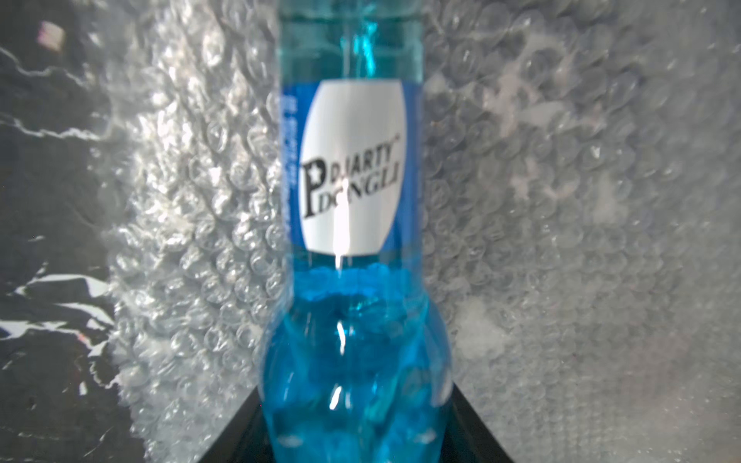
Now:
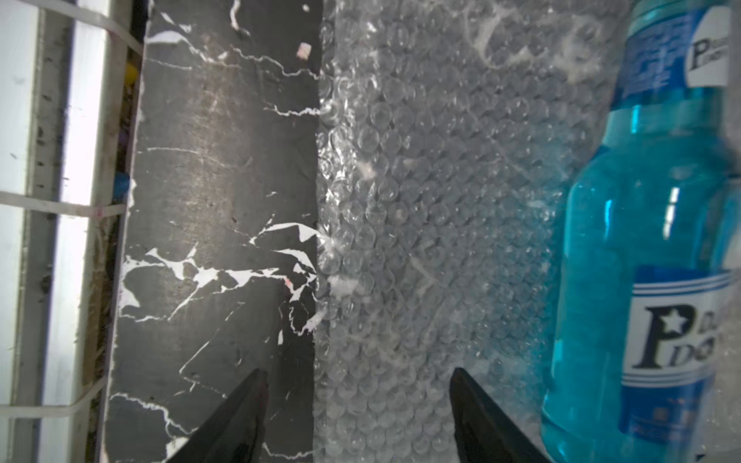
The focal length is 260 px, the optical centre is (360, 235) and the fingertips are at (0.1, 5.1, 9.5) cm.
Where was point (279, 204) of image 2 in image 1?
[51, 253]
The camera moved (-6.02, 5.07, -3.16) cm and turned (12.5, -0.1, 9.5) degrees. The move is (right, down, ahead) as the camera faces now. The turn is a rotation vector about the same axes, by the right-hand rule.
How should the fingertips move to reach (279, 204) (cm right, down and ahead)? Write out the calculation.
In image 1: (51, 253)
Lens distortion: small
Corrected for the turn = (51, 253) rotated by (-12.5, 0.1, -9.5) degrees = (45, 367)
Disparity in x = 45 - 279 = -234 px
Pixels from centre = 45 - 360 = -315 px
Depth = (focal length * move right - pixels from centre * move ahead) / disparity = (260 * (-6.02) - (-315) * (-3.16)) / (-234) = (-1565.2 - 995.4) / (-234) = -2560.6 / (-234) = 10.9 cm
Right of the camera = (x - centre x) * depth / focal length = (279 - 360) * 10.9 / 260 = -3.4 cm
Down from the camera = (y - centre y) * depth / focal length = (204 - 235) * 10.9 / 260 = -1.3 cm
From the fingertips = (right, down, depth) - fingertips = (-3.4, -1.3, 10.9) - (0.1, 5.1, 9.5) = (-3.5, -6.4, 1.4) cm
Between the fingers? no
